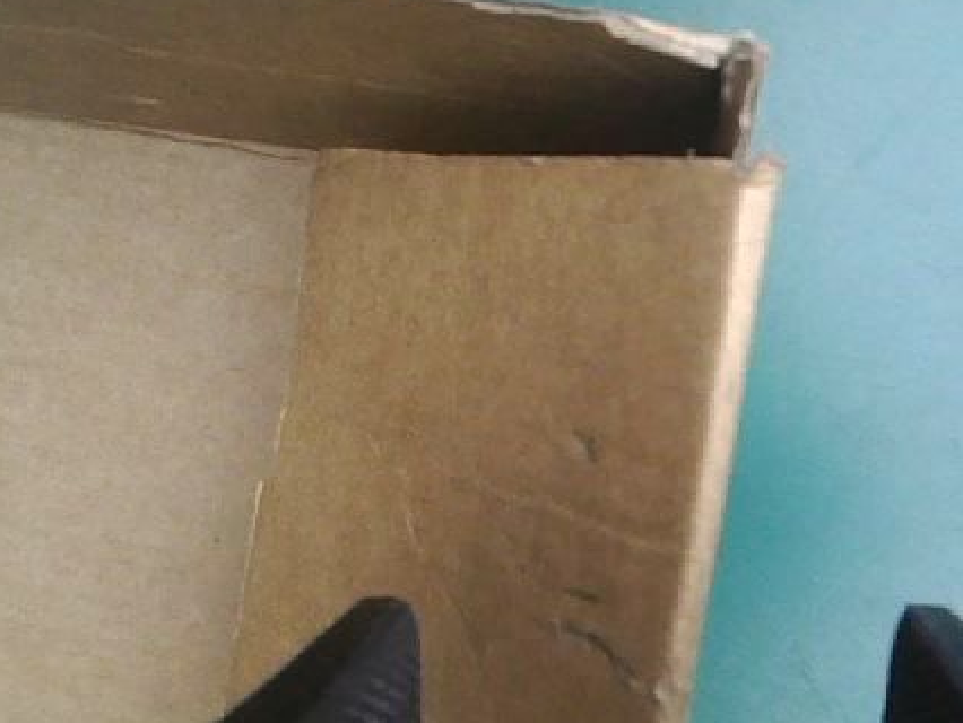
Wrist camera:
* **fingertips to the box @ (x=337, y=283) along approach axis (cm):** 9.8
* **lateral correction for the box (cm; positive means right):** -5.8
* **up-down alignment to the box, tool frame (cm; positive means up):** 1.8
